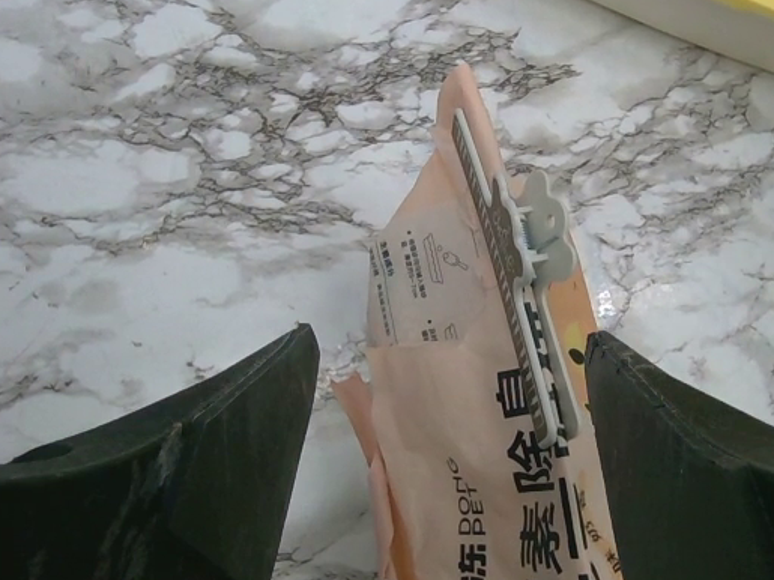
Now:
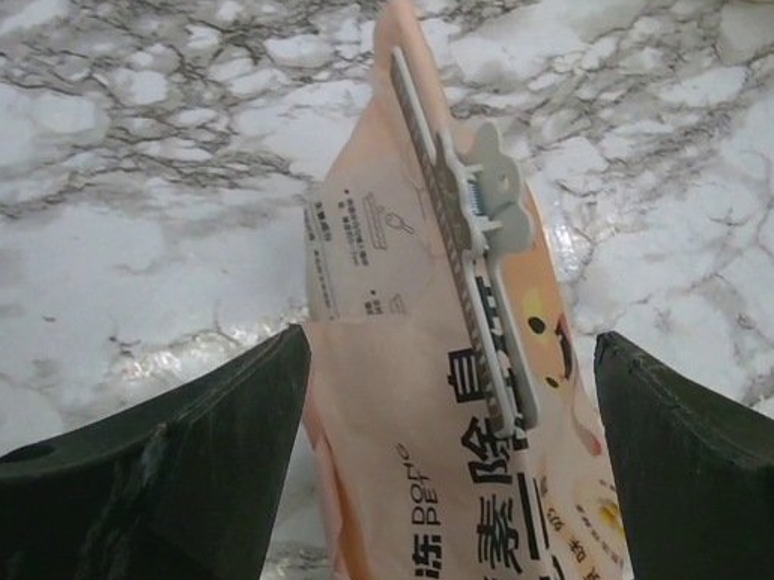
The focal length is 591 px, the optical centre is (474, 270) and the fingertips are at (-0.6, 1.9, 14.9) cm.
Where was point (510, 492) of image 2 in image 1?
[551, 498]
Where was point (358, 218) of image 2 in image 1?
[418, 256]
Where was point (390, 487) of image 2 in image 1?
[439, 500]
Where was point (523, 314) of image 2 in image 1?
[565, 343]
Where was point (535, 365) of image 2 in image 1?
[575, 392]
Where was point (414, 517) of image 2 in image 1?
[460, 528]
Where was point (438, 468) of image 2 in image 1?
[485, 479]
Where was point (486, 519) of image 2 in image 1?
[528, 525]
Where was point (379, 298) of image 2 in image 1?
[435, 327]
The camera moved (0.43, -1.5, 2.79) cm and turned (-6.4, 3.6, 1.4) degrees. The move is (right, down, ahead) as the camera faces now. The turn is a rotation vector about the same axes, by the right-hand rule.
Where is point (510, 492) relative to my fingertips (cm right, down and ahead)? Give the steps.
Match in image 1: (551, 498)
Lens distortion: small
Corrected for the turn = (551, 498) rotated by (6.4, -3.6, -1.4) degrees = (516, 422)
Disparity in y = 422 - 492 = -70 px
Pixels from centre = 422 - 270 = 152 px
Depth = (focal length * move down - pixels from centre * move ahead) / disparity = (591 * (-1.5) - 152 * 2.79) / (-70) = (-886.5 - 424.08) / (-70) = -1310.58 / (-70) = 18.7 cm
Right of the camera = (x - centre x) * depth / focal length = (510 - 474) * 18.7 / 591 = 1.1 cm
Down from the camera = (y - centre y) * depth / focal length = (492 - 270) * 18.7 / 591 = 7.0 cm
Offset = (right, down, depth) - fingertips = (1.1, 7.0, 18.7) - (-0.6, 1.9, 14.9) = (1.7, 5.1, 3.8) cm
Would the fingertips close on that exact spot? no
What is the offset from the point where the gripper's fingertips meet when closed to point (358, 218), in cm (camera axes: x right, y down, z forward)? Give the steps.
Match in image 1: (418, 256)
Lens distortion: small
Corrected for the turn = (418, 256) rotated by (6.4, -3.6, -1.4) degrees = (378, 191)
Disparity in y = 191 - 218 = -27 px
Pixels from centre = 191 - 270 = -79 px
Depth = (focal length * move down - pixels from centre * move ahead) / disparity = (591 * (-1.5) - (-79) * 2.79) / (-27) = (-886.5 - (-220.41)) / (-27) = -666.09 / (-27) = 24.7 cm
Right of the camera = (x - centre x) * depth / focal length = (358 - 474) * 24.7 / 591 = -4.8 cm
Down from the camera = (y - centre y) * depth / focal length = (218 - 270) * 24.7 / 591 = -2.2 cm
Offset = (right, down, depth) - fingertips = (-4.8, -2.2, 24.7) - (-0.6, 1.9, 14.9) = (-4.2, -4.1, 9.8) cm
Would the fingertips close on that exact spot? no
